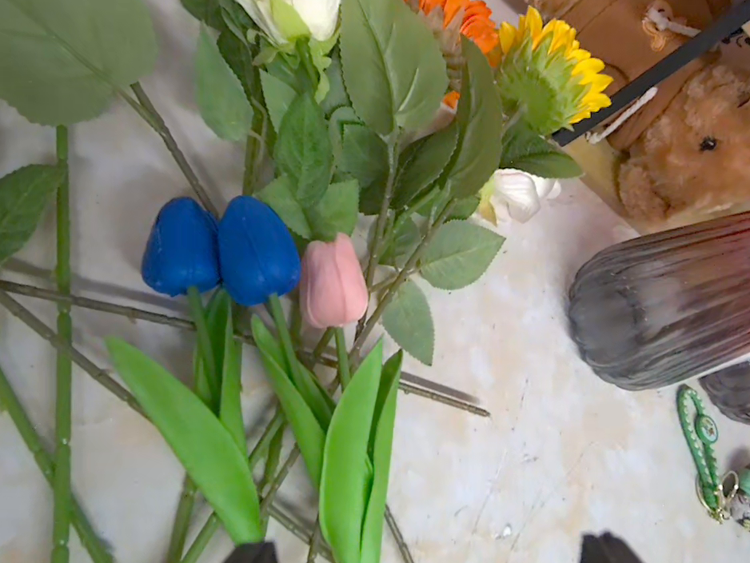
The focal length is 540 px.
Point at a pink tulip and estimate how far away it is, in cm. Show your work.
Position in the image: (332, 282)
Edges: (327, 242), (338, 327)
Apparent size = sqrt((338 - 327)^2 + (327 - 242)^2) = 86 px
Physical size ≈ 3.9 cm
Distance from the camera = focal length * physical size / apparent size = 540 * 3.9 / 86 = 24.5 cm
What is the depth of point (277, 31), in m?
0.292
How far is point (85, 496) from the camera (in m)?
0.222
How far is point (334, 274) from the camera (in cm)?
26.2
